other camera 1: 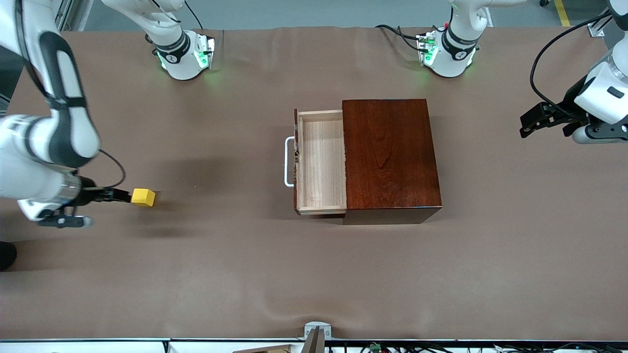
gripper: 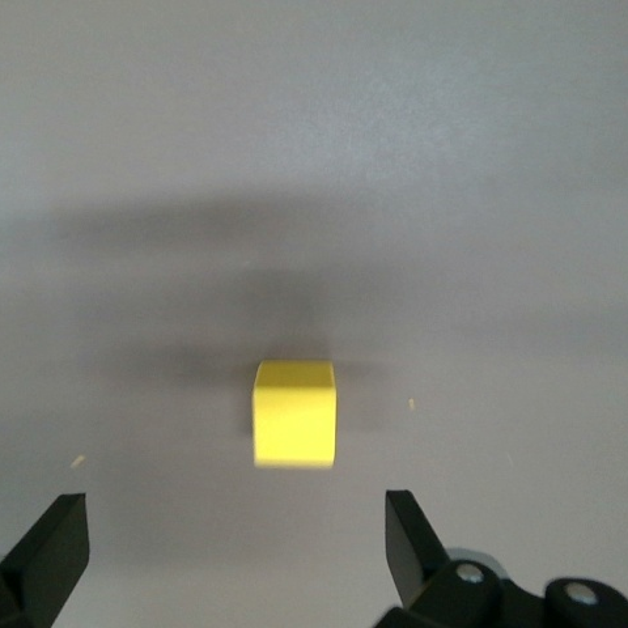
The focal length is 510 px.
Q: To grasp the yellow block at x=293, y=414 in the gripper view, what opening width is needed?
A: approximately 5.0 centimetres
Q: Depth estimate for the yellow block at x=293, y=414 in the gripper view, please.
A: approximately 29.8 centimetres
